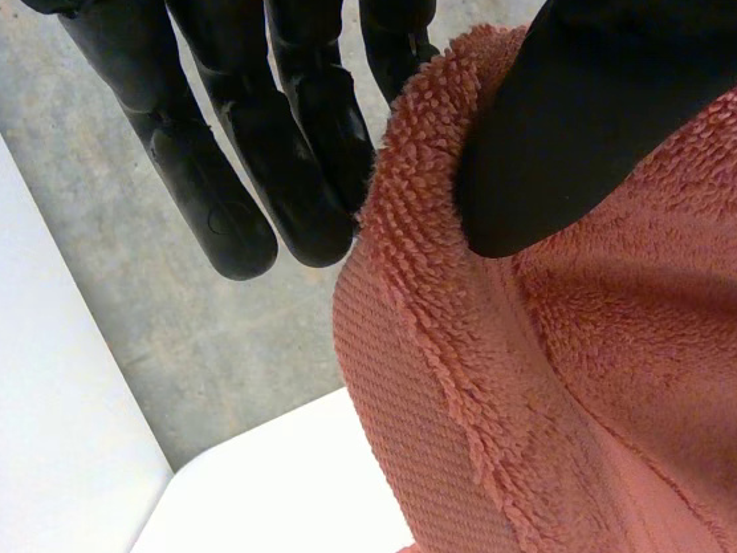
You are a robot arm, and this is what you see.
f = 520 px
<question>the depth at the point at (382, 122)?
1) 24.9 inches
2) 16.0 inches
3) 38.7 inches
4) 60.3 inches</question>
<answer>1) 24.9 inches</answer>
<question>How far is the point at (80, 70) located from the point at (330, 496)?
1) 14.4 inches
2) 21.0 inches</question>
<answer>2) 21.0 inches</answer>
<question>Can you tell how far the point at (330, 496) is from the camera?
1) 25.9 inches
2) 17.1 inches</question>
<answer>2) 17.1 inches</answer>
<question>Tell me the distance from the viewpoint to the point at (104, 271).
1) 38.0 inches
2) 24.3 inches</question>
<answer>2) 24.3 inches</answer>
